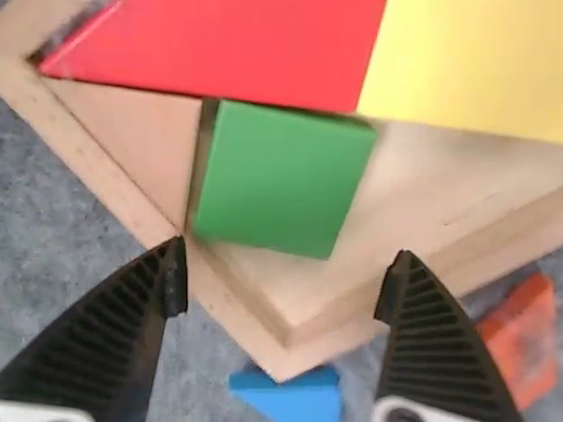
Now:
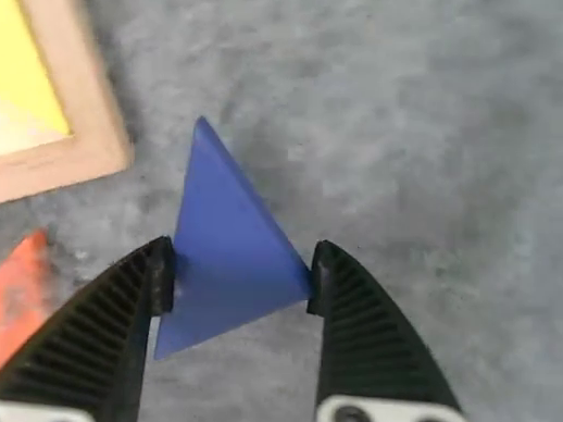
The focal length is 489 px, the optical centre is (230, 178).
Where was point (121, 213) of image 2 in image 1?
out of view
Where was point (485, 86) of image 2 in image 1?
out of view
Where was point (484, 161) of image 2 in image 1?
out of view
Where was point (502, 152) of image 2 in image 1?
out of view
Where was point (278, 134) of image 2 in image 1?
out of view
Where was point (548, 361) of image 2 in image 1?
out of view
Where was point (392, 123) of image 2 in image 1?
out of view
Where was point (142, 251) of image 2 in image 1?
on the gripper
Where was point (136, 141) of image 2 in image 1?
out of view
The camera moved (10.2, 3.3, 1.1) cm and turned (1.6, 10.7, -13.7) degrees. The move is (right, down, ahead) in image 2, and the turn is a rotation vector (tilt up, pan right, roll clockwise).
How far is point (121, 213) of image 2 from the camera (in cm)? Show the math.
Same point in image 1: out of view, so can't triangulate
Estimated depth ≈ 13.8 cm
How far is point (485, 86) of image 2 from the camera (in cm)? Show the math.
Same point in image 1: out of view, so can't triangulate
Estimated depth ≈ 13.0 cm
